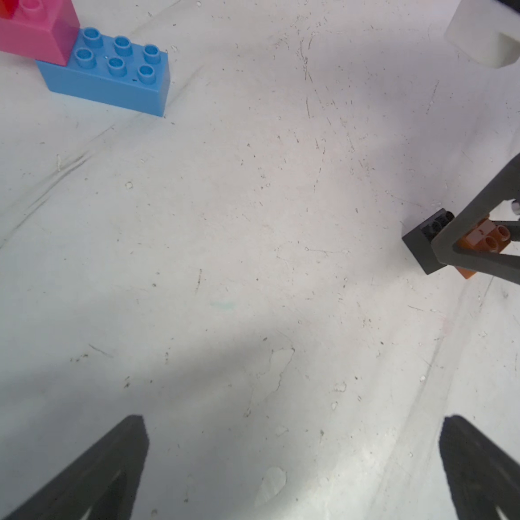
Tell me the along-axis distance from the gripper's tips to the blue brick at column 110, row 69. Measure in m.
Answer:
About 0.136 m
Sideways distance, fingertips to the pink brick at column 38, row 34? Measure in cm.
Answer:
Left by 12.9 cm
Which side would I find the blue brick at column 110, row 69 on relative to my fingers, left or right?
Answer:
Left
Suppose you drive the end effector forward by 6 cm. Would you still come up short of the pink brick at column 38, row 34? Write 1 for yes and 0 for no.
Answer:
1
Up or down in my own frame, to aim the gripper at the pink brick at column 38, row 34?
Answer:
Up
